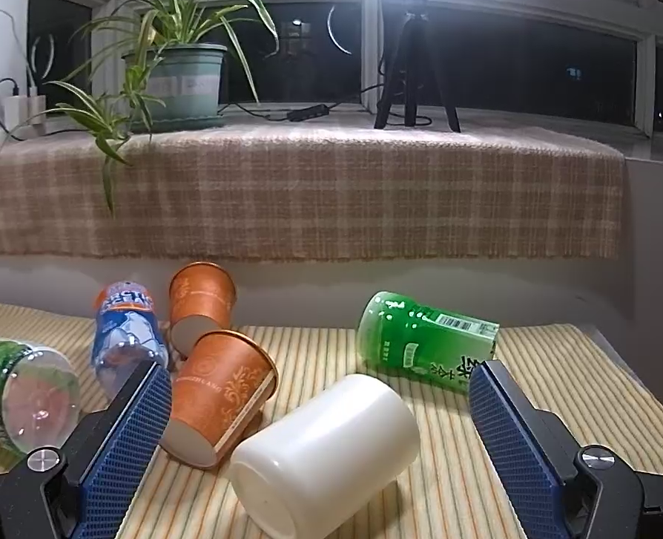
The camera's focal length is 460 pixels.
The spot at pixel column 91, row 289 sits 507 mm from the camera.
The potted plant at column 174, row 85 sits 538 mm from the camera.
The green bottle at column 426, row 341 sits 368 mm from the camera.
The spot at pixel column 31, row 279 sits 504 mm from the camera.
